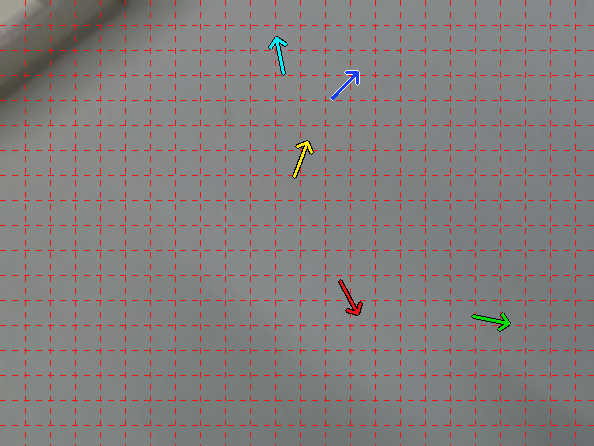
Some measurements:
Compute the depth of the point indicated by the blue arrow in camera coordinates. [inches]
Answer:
It's about 6.9 inches away.
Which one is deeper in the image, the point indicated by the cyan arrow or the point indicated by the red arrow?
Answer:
The point indicated by the cyan arrow is farther.
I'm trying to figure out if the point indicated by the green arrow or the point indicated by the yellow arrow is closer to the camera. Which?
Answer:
I'd say the point indicated by the green arrow.
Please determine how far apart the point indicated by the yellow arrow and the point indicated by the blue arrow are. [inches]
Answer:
Looks like 1.0 inches.
